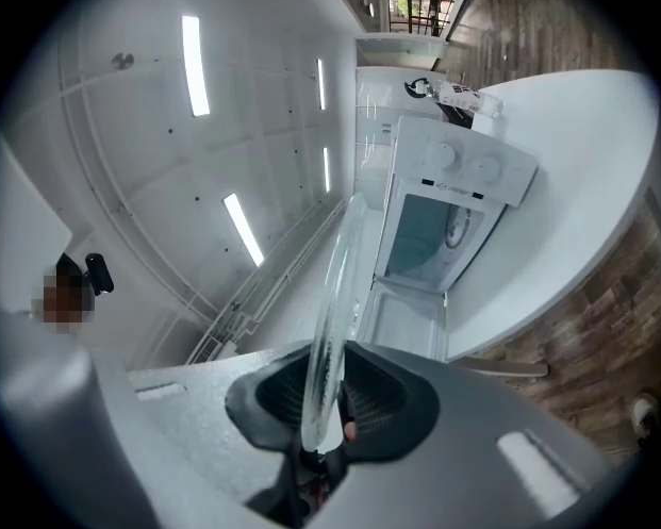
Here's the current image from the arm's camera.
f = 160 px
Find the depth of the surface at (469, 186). about 178 mm
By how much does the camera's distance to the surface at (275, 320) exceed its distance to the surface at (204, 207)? about 1047 mm
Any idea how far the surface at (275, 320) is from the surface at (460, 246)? about 3289 mm
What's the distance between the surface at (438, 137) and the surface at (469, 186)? about 89 mm
